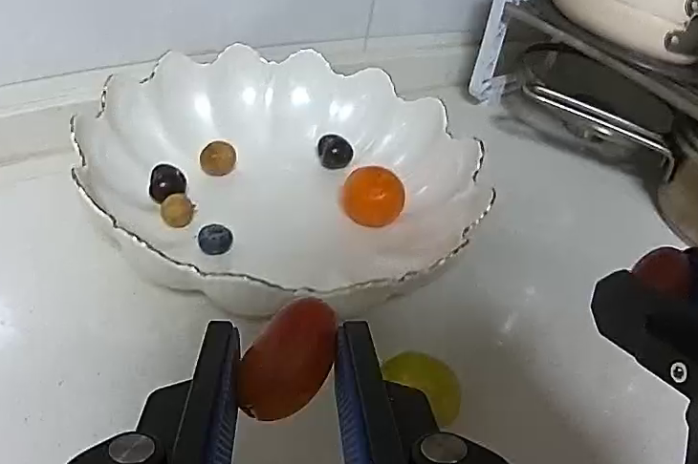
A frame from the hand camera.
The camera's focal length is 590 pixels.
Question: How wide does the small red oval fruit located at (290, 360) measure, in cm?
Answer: roughly 1.7 centimetres

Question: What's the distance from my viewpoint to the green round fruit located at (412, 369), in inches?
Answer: Maybe 11.1 inches.

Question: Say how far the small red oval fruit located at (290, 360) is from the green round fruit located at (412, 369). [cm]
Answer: Estimated: 18.6 centimetres.

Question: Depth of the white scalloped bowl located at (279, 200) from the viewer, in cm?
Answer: Roughly 44.2 centimetres.

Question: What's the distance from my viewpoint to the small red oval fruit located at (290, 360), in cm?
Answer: The depth is 11.6 centimetres.

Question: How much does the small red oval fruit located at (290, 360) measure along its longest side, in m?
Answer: 0.029 metres or so.

